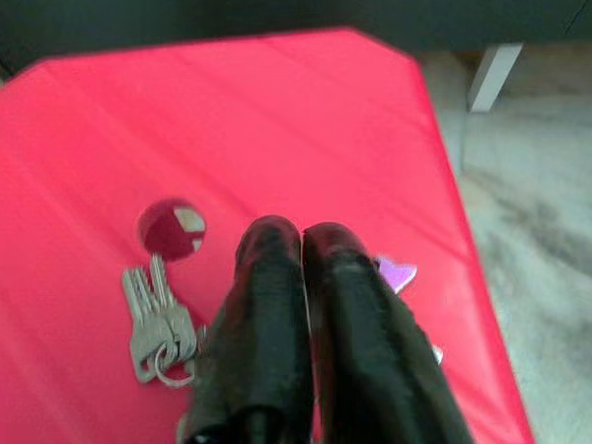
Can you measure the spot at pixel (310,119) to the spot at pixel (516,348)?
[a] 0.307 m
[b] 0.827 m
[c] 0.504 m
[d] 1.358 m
[c]
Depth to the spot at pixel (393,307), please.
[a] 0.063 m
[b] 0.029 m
[a]
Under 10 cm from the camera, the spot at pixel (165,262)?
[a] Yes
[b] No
[b]
